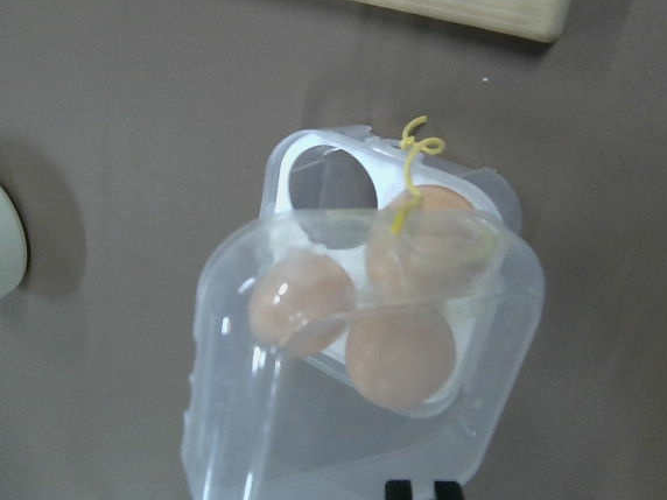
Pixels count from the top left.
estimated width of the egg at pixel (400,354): 41 millimeters
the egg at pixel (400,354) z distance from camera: 196 millimeters
